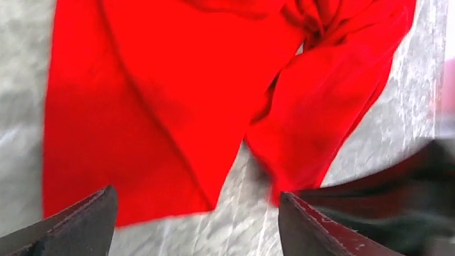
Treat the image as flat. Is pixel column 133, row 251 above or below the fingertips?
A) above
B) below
B
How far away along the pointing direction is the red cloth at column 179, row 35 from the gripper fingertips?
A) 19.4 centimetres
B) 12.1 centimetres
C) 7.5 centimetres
B
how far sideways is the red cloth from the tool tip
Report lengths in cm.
1.6 centimetres to the left
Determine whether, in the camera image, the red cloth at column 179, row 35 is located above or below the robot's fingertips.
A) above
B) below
A
